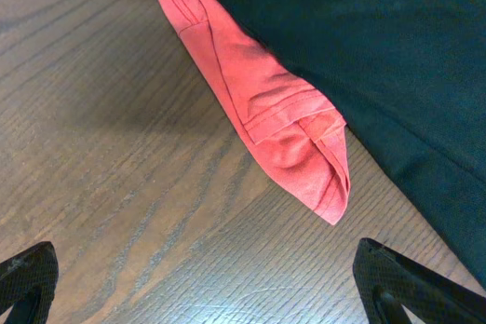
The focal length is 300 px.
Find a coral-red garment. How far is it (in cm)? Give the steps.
Location: (285, 118)
Edge pixels: (229, 118), (287, 72)
Apparent size = sqrt((287 - 229)^2 + (118 - 72)^2) = 74 px
Physical size ≈ 5.4 cm
Distance from the camera = focal length * physical size / apparent size = 300 * 5.4 / 74 = 21.9 cm
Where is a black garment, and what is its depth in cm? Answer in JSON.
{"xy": [397, 48], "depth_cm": 22.6}
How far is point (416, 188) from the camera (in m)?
0.22
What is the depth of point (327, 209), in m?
0.22
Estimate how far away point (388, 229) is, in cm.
21.8
